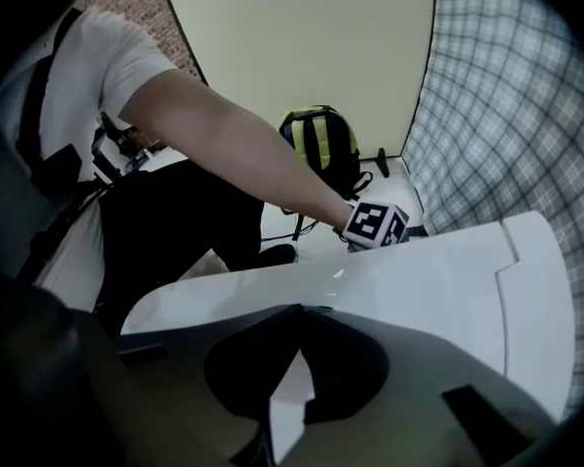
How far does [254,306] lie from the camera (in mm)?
124

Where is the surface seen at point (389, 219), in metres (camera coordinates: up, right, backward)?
(0.017, 0.122, -0.167)

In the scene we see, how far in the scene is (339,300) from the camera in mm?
108

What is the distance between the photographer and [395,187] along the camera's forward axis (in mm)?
644

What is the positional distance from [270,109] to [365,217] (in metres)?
0.609

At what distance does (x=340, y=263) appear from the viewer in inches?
4.61

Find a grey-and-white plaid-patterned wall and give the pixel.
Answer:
(501, 98)

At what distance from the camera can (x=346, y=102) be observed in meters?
0.485

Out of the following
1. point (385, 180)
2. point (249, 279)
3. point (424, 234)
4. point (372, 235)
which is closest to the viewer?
point (249, 279)

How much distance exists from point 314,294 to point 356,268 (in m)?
0.040

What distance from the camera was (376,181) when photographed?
26.90 inches

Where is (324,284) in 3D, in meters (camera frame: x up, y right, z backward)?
(-0.040, 0.026, -0.115)

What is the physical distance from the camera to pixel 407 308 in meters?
0.091

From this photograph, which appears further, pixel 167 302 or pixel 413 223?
pixel 413 223

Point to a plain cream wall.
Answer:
[310,38]

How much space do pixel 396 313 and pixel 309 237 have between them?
22.39 inches

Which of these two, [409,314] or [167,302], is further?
[167,302]

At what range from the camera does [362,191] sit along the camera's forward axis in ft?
2.236

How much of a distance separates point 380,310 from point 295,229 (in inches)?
23.42
